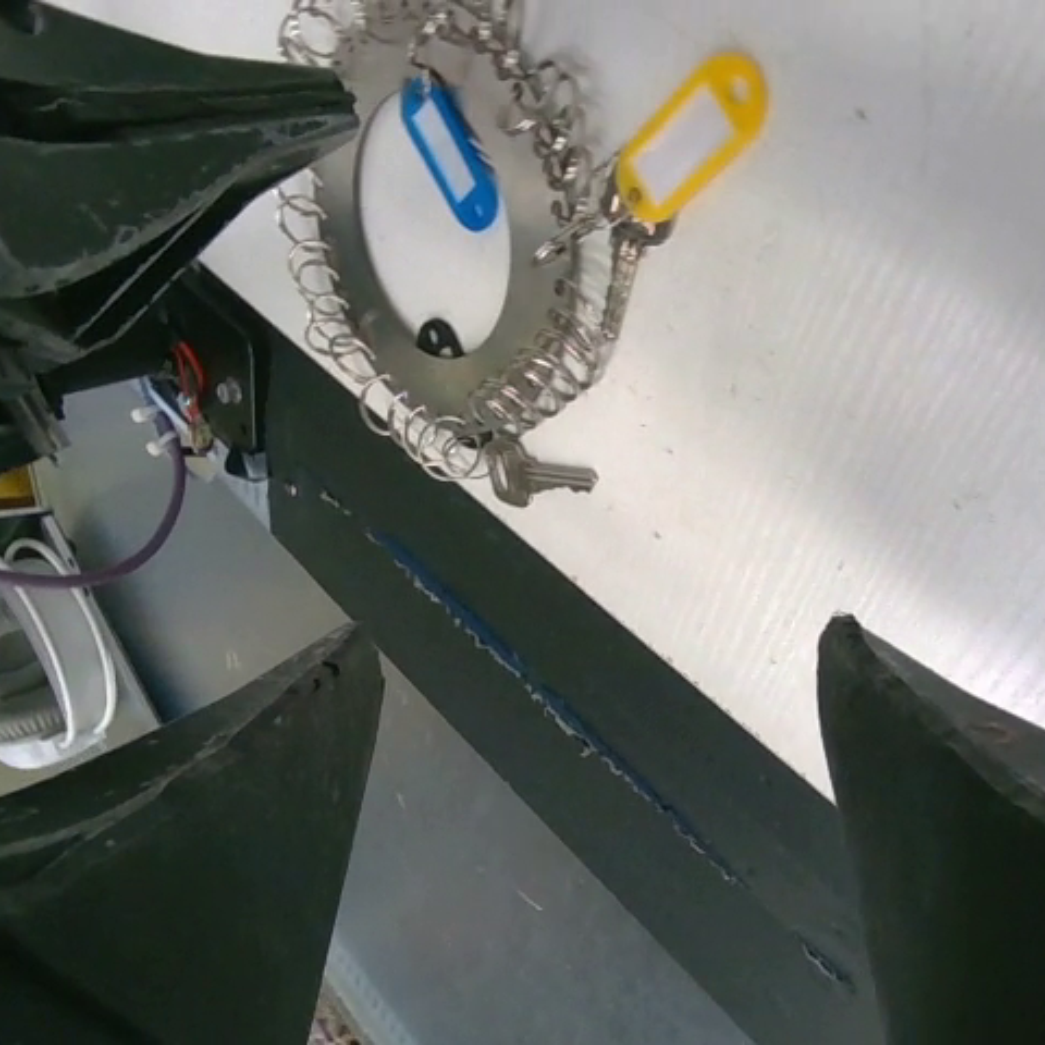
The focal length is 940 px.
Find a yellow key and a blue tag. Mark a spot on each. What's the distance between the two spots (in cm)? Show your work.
Yellow key: pixel (702, 129), depth ≈ 22.6 cm
Blue tag: pixel (432, 118), depth ≈ 29.1 cm
Gap in the image plane ≈ 8.3 cm
Depth gap = 29.1 − 22.6 = 6.5 cm
Distance = √(gap in the image plane² + depth gap²) = √(8.3² + 6.5²) = 10.5 cm
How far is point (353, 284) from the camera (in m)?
0.353
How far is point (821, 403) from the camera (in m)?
0.230
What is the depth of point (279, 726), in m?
0.103
